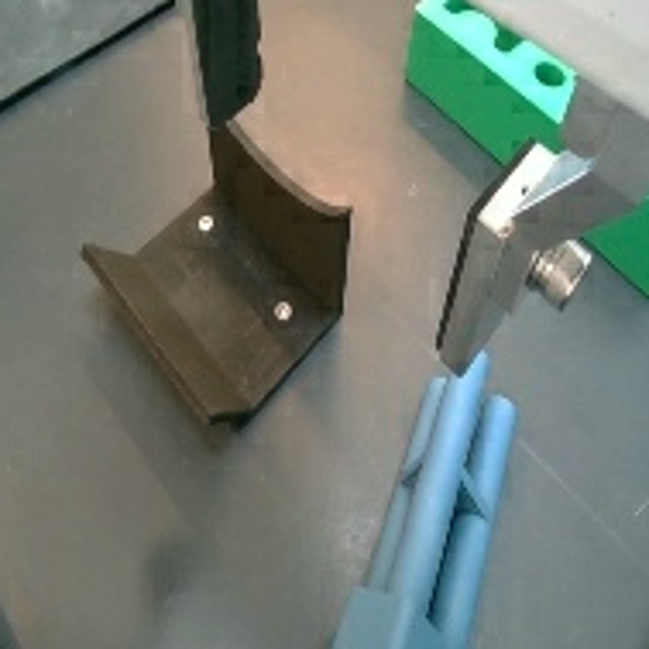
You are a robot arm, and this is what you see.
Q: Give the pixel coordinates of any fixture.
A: column 224, row 297
